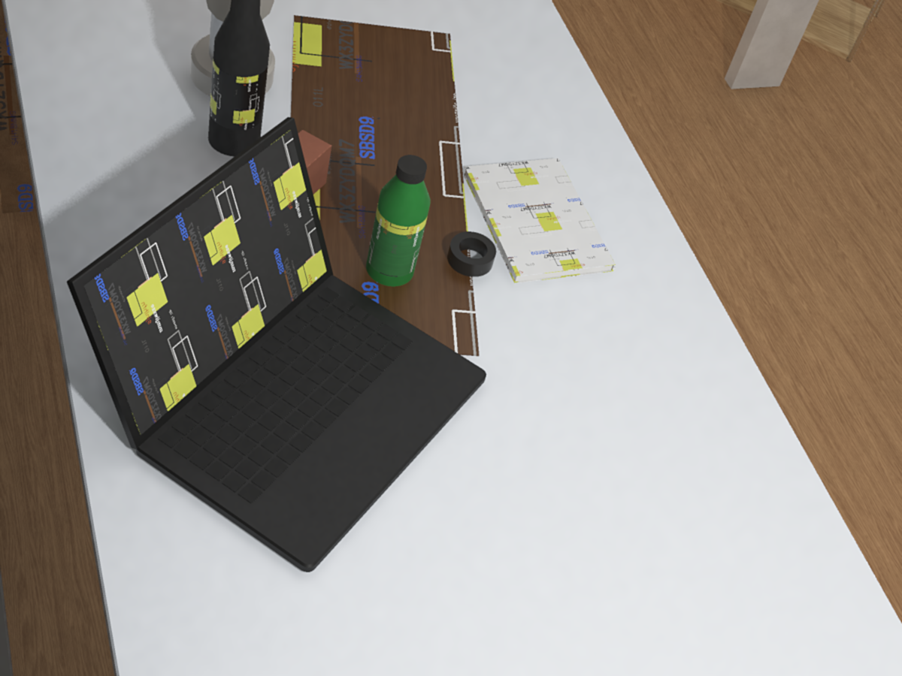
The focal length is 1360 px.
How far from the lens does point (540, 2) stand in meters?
1.871

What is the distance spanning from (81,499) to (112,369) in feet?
2.800

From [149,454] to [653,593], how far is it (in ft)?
1.593

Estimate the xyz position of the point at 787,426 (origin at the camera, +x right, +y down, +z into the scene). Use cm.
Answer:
(35.7, 9.4, 143.8)

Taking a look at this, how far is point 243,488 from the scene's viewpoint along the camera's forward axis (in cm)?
124.4

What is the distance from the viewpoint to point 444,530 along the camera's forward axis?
127.2 cm

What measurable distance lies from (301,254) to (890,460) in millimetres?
1349

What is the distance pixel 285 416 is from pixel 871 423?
4.625 ft

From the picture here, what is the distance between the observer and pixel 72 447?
2052mm

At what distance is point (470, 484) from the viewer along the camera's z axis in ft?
4.305

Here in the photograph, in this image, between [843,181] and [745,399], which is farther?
[843,181]

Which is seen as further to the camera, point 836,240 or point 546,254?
point 836,240

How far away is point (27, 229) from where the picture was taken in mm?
2324

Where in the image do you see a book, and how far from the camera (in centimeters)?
(537, 220), 156.1 centimeters

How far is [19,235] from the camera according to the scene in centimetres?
231.2

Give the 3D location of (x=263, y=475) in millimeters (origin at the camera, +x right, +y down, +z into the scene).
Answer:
(-174, 127, 1258)

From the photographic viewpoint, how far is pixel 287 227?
1.363m

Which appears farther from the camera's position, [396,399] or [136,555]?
[396,399]
